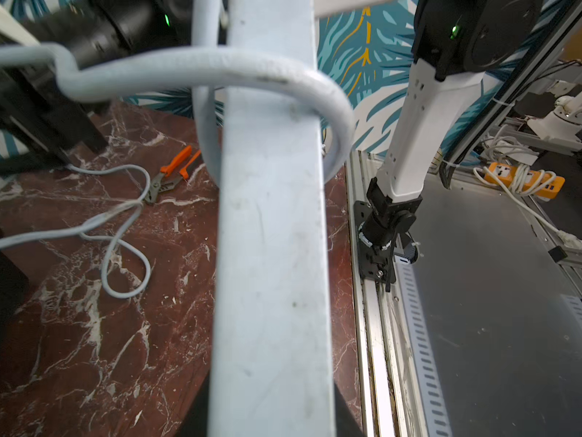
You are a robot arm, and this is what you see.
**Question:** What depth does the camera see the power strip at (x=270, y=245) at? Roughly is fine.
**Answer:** Depth: 0.06 m.

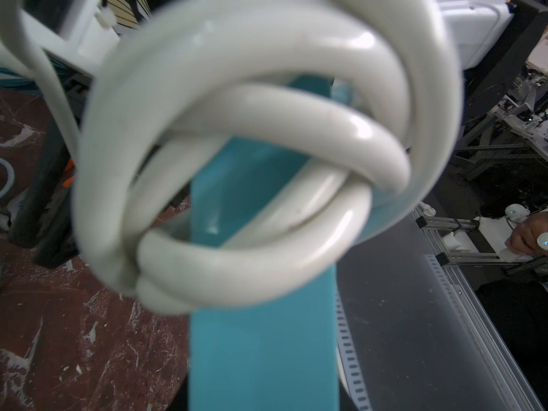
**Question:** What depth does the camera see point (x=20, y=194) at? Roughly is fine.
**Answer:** Depth: 0.35 m.

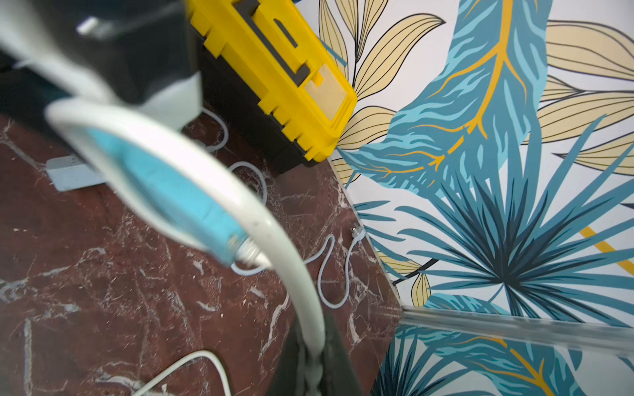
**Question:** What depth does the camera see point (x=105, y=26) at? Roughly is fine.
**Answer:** Depth: 0.06 m.

